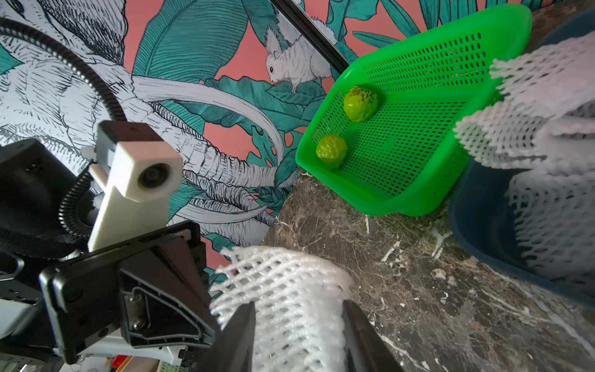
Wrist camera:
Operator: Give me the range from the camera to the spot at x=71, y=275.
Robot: Roughly 12.2 centimetres.
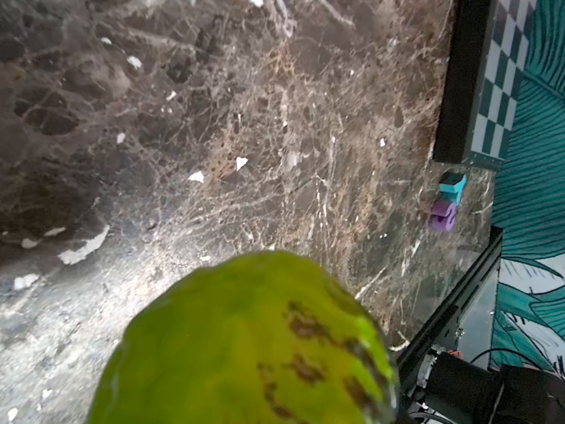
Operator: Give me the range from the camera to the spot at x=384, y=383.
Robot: Roughly 7.7 centimetres.
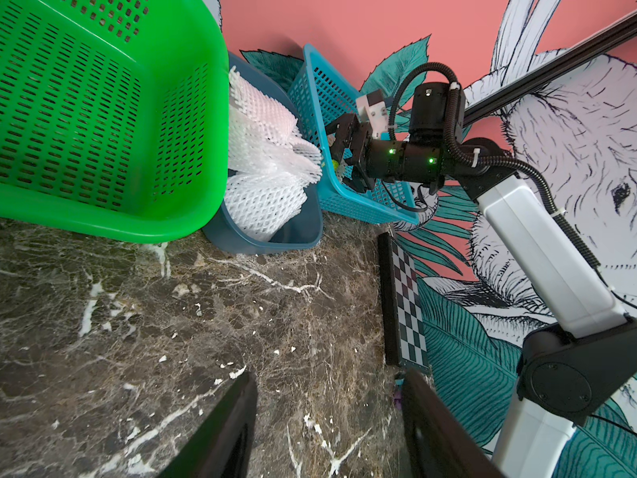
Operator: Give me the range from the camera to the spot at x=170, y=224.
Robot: Roughly 18.5 centimetres.
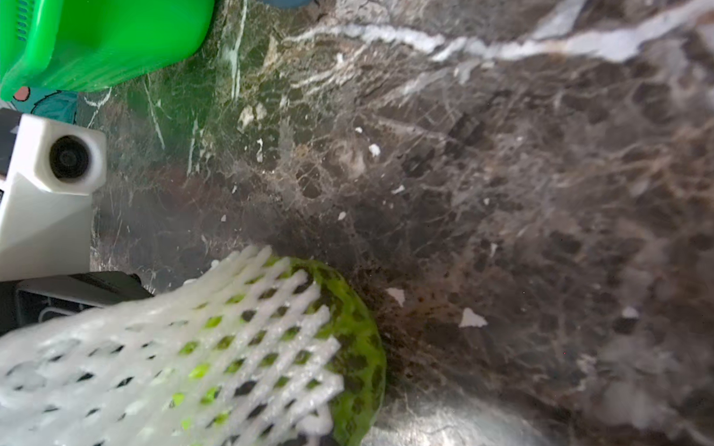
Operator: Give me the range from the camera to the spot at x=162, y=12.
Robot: Roughly 21.0 centimetres.
